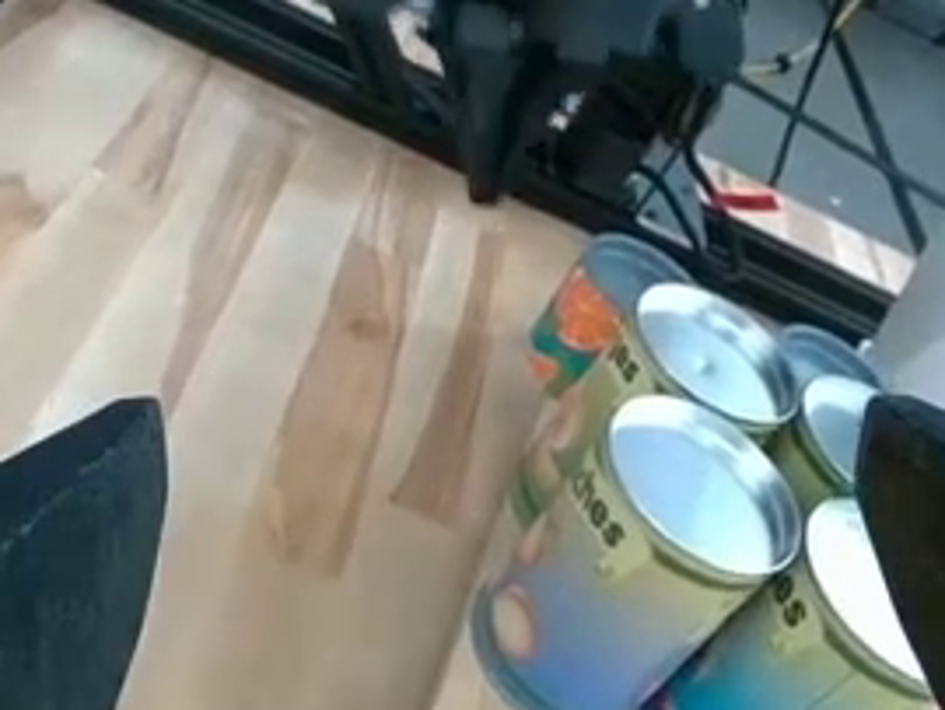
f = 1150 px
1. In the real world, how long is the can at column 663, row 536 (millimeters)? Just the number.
116
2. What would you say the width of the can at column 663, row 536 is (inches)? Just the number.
2.4
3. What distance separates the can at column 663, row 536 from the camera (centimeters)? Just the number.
33.0
